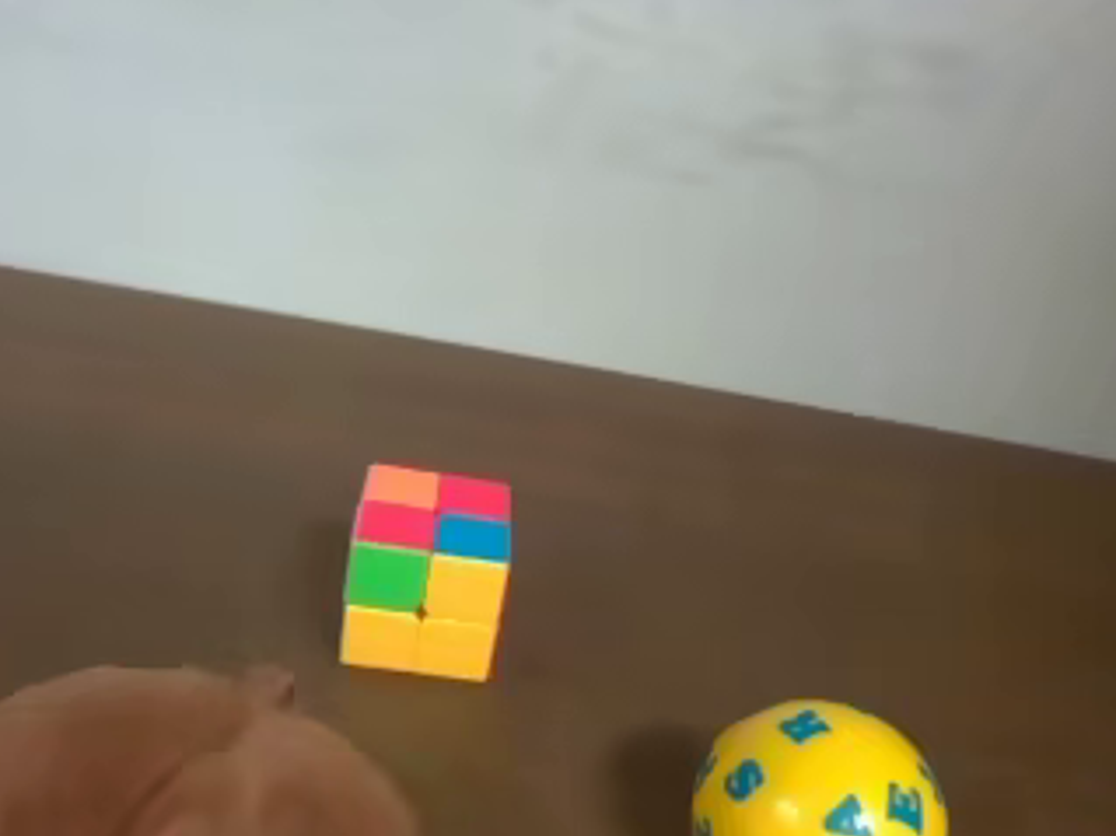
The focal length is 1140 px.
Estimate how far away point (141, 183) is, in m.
0.588
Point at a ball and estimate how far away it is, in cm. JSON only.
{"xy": [816, 806], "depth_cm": 27.4}
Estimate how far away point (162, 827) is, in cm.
22.4
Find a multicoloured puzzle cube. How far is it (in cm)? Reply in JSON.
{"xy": [428, 557], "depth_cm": 35.3}
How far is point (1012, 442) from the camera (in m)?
0.637
